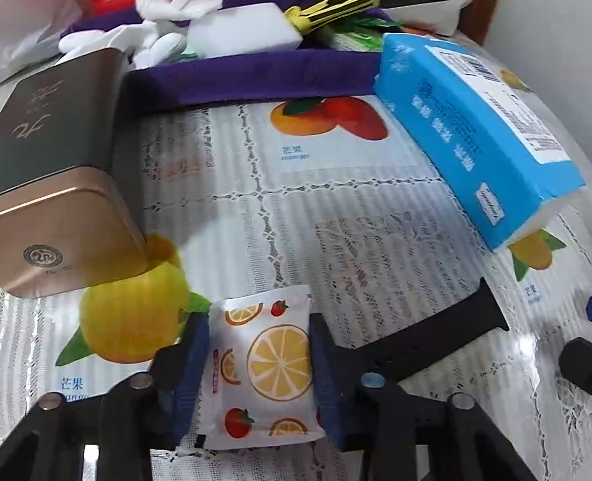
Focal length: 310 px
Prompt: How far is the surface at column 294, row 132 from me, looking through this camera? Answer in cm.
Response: Its depth is about 19 cm.

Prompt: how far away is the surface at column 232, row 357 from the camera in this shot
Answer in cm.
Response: The surface at column 232, row 357 sits about 11 cm away.

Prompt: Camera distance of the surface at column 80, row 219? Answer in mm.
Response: Roughly 88 mm.

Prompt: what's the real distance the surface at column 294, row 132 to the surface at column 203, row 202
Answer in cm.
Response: Around 8 cm, point to point.

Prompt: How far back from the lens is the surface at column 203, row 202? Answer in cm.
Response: Approximately 15 cm.

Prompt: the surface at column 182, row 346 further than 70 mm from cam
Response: Yes.

